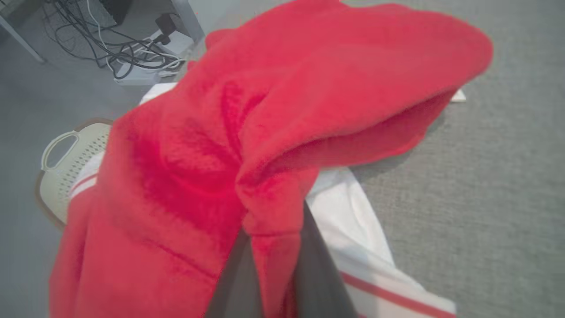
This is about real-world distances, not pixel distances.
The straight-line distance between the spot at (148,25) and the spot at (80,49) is 372 millimetres.
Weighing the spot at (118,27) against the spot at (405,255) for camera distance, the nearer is the spot at (405,255).
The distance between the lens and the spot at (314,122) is 75 millimetres.
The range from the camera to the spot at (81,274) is 105 millimetres.
